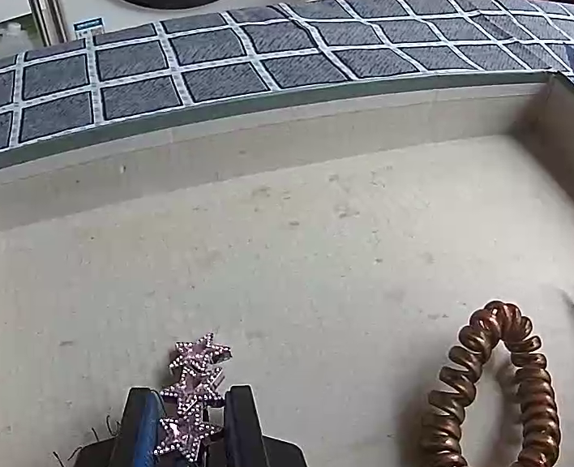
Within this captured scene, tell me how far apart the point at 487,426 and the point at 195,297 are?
97mm

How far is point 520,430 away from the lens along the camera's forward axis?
0.422ft

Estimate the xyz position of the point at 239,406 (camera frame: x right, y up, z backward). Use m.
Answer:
(-0.010, -0.039, -0.109)

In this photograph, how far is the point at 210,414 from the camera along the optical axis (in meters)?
0.12

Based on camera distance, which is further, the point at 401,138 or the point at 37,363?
the point at 401,138

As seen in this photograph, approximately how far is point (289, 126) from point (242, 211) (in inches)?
1.43

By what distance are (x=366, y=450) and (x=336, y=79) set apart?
0.607ft

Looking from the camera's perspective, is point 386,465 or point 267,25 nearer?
point 386,465

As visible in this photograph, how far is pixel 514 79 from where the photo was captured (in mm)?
204

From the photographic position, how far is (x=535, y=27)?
324mm

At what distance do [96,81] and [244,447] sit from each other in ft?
0.70

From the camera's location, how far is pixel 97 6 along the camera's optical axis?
38.32 inches

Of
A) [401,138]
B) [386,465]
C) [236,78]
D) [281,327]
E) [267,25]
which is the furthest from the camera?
[267,25]

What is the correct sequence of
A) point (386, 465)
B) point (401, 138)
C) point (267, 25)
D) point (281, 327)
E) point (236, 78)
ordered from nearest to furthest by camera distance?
point (386, 465) → point (281, 327) → point (401, 138) → point (236, 78) → point (267, 25)

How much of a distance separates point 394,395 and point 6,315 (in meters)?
0.12

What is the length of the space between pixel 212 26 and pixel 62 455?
250 millimetres

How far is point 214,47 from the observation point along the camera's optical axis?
26.4cm

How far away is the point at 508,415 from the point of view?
132 millimetres

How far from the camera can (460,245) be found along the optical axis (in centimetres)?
17.5

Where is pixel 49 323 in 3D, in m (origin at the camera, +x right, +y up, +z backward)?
(-0.074, -0.028, -0.142)

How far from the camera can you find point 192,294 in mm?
154

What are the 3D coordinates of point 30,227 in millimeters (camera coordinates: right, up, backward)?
(-94, 3, -168)

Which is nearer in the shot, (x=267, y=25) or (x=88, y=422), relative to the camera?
(x=88, y=422)
